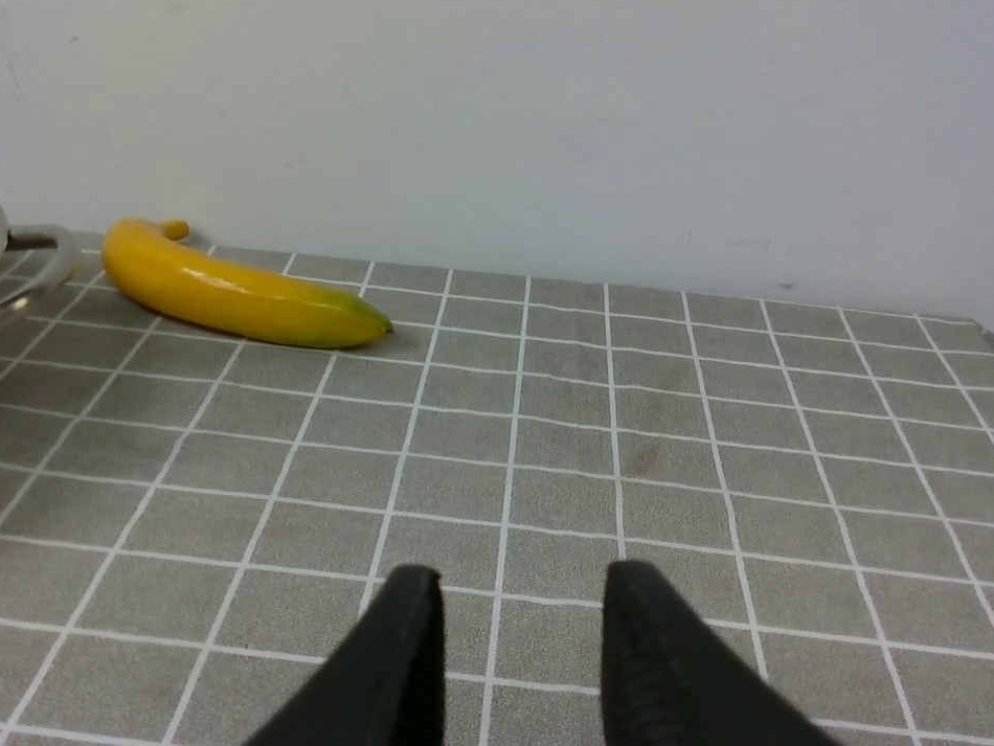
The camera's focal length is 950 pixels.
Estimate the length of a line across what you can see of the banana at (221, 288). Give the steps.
Real span ≈ 15.5 cm
Edges: (105, 238), (354, 345)
Span in the image = √((354 − 105)² + (345 − 238)²) = 271 px
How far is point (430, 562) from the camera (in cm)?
36.9
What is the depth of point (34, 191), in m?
0.596
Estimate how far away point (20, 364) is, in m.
0.467
